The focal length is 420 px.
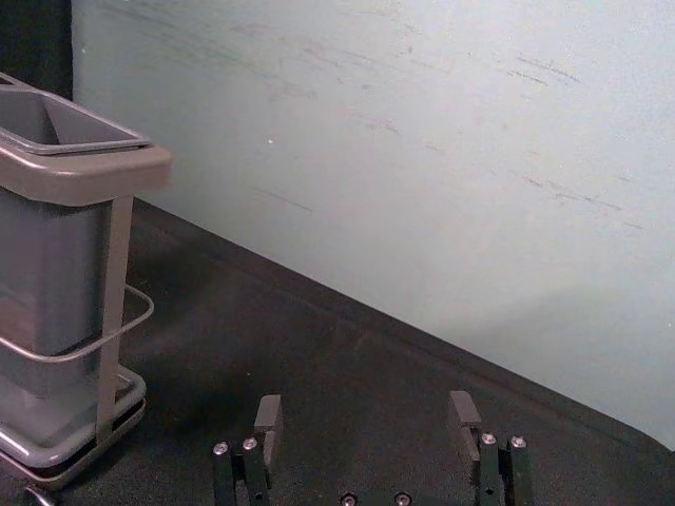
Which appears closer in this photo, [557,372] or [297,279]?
[297,279]

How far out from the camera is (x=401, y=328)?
408 mm

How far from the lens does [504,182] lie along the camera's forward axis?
0.626 meters

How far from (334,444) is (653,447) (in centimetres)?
29.9

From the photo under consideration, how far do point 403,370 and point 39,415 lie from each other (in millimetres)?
255

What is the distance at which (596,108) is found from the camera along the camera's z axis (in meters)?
0.557

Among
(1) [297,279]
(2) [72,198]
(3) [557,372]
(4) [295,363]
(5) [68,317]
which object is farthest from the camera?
(3) [557,372]

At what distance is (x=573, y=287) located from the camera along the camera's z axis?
64.8 cm

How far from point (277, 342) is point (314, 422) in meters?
0.077

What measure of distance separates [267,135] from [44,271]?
597mm

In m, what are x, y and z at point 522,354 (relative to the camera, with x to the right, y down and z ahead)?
(0.320, 0.174, 0.712)

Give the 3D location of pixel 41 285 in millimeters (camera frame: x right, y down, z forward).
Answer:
(-114, 12, 159)

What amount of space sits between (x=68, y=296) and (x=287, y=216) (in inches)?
23.54

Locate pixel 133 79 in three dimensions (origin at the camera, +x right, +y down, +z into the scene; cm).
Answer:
(-37.3, -32.1, 75.6)

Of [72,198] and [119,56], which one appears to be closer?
[72,198]

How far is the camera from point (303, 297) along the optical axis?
404mm

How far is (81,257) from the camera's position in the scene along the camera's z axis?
6.44 inches

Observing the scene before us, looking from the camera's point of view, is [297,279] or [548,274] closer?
[297,279]

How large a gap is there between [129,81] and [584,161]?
0.779 meters

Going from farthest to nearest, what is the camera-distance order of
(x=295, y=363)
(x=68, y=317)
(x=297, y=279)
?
1. (x=297, y=279)
2. (x=295, y=363)
3. (x=68, y=317)

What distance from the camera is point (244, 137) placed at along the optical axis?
2.393 feet

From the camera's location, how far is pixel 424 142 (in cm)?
64.1

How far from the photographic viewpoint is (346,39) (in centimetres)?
62.3
